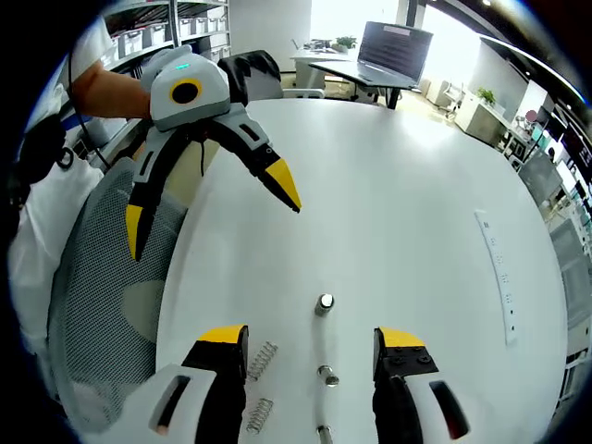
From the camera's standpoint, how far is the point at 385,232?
27.5 cm

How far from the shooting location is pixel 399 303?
221mm

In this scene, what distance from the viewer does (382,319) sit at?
212 millimetres

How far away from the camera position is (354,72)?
465 mm

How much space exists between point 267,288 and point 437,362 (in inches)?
9.86

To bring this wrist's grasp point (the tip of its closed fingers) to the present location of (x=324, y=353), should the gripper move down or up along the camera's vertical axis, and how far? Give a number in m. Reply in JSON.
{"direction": "down", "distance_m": 0.071}

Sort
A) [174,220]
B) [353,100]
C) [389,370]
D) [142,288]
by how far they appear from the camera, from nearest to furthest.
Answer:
[389,370] < [142,288] < [174,220] < [353,100]

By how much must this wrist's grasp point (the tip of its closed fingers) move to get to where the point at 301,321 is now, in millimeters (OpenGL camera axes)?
(-9, -37, -85)

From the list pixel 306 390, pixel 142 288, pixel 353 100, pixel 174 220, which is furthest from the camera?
pixel 353 100

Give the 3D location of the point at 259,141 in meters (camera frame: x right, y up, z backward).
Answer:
(-0.042, 0.086, -0.163)

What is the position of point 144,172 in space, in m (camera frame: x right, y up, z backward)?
(-0.146, 0.057, -0.127)

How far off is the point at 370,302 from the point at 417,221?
0.163 metres

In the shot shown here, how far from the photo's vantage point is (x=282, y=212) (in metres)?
0.288

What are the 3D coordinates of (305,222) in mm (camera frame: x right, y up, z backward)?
(1, 19, -279)

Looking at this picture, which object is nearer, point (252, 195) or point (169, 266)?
point (169, 266)

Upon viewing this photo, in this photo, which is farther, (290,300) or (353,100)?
(353,100)

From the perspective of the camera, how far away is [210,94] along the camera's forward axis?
0.120 m

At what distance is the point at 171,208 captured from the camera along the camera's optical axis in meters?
0.271

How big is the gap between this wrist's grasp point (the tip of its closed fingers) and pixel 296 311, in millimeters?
96

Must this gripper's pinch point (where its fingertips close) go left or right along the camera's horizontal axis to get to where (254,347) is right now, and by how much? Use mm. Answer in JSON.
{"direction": "left", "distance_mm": 61}

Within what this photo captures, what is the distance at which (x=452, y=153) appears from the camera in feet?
1.382

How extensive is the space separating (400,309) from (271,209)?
0.229m

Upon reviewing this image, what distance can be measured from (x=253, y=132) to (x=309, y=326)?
213 mm

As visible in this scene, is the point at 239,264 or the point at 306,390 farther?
the point at 239,264

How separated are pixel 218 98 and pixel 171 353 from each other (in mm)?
292

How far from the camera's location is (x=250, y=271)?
24.0cm

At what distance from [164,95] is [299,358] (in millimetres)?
288
